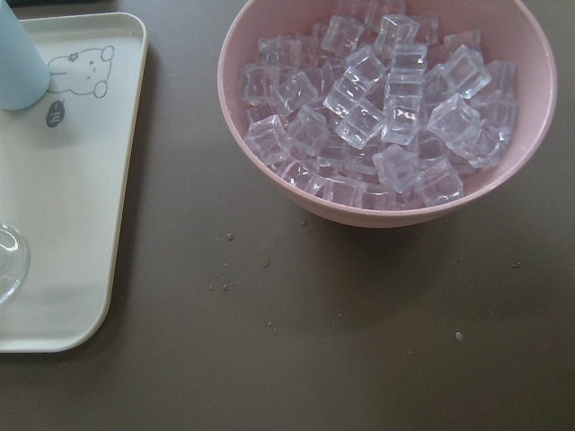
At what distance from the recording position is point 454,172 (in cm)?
26.4

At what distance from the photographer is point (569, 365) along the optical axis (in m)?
0.280

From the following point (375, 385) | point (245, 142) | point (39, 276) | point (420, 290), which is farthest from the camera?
point (39, 276)

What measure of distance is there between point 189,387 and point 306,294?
4.13 inches

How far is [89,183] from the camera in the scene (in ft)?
1.154

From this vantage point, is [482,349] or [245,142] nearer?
[245,142]

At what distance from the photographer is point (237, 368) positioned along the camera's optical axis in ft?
0.963

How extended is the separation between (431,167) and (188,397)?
226 mm

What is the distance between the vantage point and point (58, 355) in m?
0.305

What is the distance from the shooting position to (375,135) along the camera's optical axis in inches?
10.88

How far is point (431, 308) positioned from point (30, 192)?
1.105ft

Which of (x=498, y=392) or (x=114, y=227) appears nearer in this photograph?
(x=498, y=392)

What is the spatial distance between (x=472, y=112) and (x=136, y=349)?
11.16 inches

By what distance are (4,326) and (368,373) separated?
0.890 ft

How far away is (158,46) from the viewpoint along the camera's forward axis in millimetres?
402

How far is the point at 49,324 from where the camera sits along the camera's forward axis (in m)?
0.312

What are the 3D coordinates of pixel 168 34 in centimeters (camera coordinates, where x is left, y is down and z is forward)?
(11.6, -17.9, 40.7)

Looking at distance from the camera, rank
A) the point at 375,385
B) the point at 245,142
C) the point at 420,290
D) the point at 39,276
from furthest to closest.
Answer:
the point at 39,276 > the point at 420,290 > the point at 375,385 > the point at 245,142

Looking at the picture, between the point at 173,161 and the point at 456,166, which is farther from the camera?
the point at 173,161

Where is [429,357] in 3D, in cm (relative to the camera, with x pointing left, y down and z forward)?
(-9.7, 9.6, 28.8)

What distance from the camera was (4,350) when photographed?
30.5 centimetres

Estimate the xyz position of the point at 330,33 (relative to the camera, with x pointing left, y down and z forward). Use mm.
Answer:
(-30, -133, 301)

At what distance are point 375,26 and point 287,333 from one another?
0.230 meters
